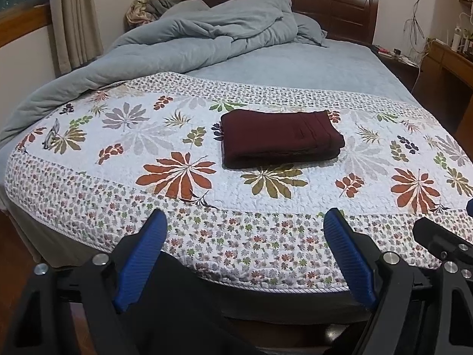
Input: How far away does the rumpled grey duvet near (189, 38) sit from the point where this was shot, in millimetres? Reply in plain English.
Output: Along the camera's viewing axis, the rumpled grey duvet near (189, 38) is 1174 millimetres out.
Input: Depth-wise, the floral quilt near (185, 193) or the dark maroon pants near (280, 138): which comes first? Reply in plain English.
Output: Of the floral quilt near (185, 193) and the dark maroon pants near (280, 138), the lower depth value goes to the floral quilt.
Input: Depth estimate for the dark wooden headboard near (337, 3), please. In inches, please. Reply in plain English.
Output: The camera is separated from the dark wooden headboard near (337, 3) by 66.9 inches.
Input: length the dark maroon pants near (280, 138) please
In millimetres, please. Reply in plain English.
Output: From one end to the other, the dark maroon pants near (280, 138) is roughly 307 millimetres.
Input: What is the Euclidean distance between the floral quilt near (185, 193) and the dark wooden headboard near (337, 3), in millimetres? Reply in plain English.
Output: The actual distance between the floral quilt near (185, 193) and the dark wooden headboard near (337, 3) is close to 2109 millimetres.
